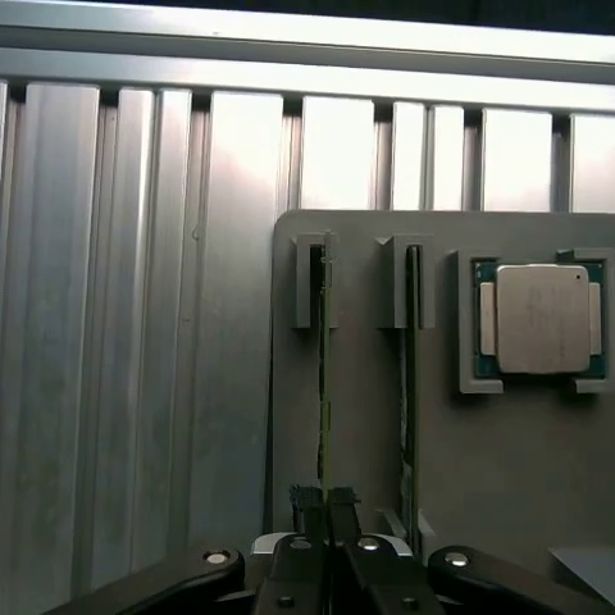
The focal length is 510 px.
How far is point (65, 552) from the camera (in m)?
0.209
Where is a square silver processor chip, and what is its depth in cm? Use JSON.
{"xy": [543, 300], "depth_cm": 19.8}
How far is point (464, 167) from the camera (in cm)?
22.3
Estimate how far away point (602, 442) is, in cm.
21.1
